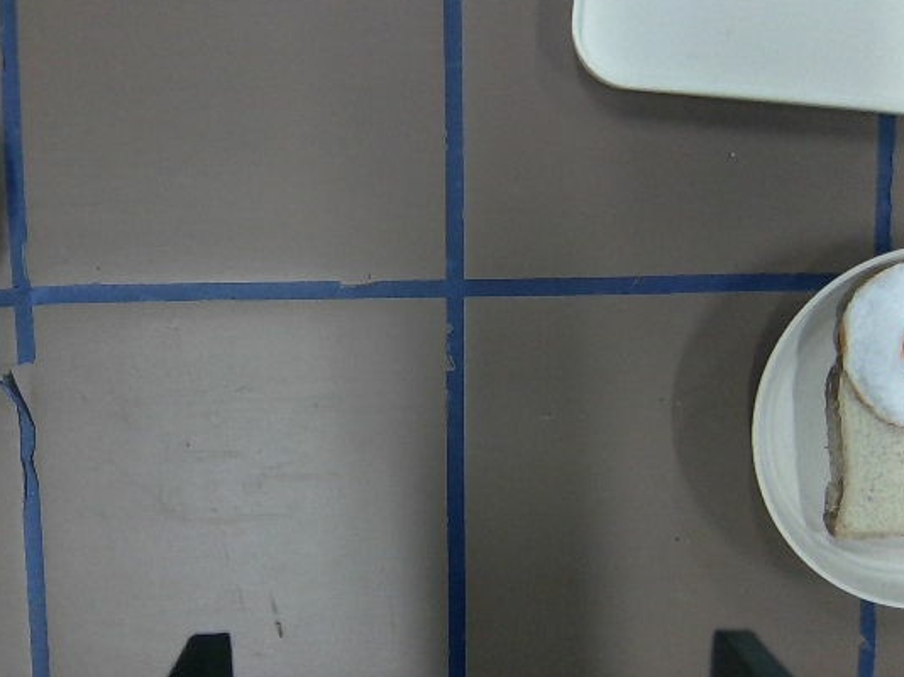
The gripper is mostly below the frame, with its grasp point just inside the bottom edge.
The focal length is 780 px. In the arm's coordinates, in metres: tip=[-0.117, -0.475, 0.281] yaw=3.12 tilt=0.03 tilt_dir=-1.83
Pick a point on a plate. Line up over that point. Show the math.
Plate: pixel (886, 571)
Spot straight below the gripper: (422, 432)
Gap right in the image ≈ 0.265 m
Gap up in the image ≈ -0.080 m
Image right, in the arm's axes = (cos(yaw), sin(yaw)) = (cos(3.12), sin(3.12)) = (-1.000, 0.022)
Image up, in the arm's axes = (-sin(yaw), cos(yaw)) = (-0.022, -1.000)
Move = gap right * image right + gap up * image up = 0.265 * (-1.000, 0.022) + (-0.080) * (-0.022, -1.000) = (-0.263, 0.086) m
Goal = tip + move = (-0.117, -0.475) + (-0.263, 0.086) = (-0.380, -0.389) m
Distance to move = sqrt((-0.263)^2 + 0.086^2) = 0.277 m
Already lined up (within 0.02 m)? 0.277 >= 0.02, so no
